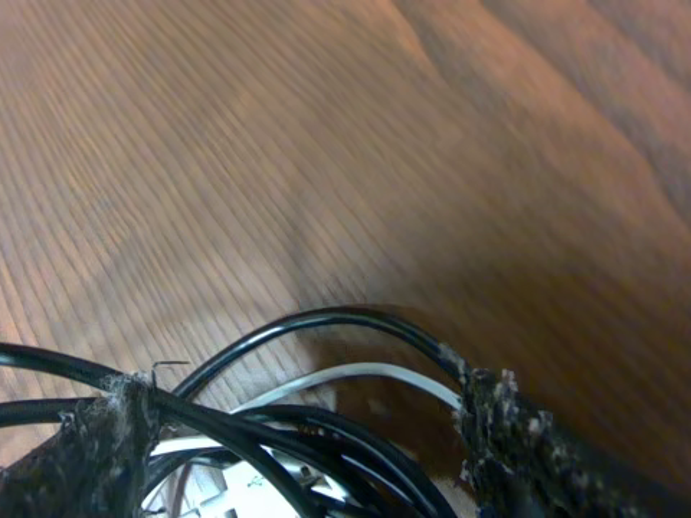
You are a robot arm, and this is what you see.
Q: camera to point (685, 127) distance pls
[A] 5.6cm
[B] 45.1cm
[C] 11.2cm
[D] 22.5cm
A: C
Q: camera-to-point (58, 281) minus camera-to-point (465, 462)?
[A] 8.3cm
[B] 3.4cm
[C] 5.3cm
[D] 12.9cm
A: A
Q: What distance separates point (514, 146) from the camera?
[A] 12.3cm
[B] 6.9cm
A: A
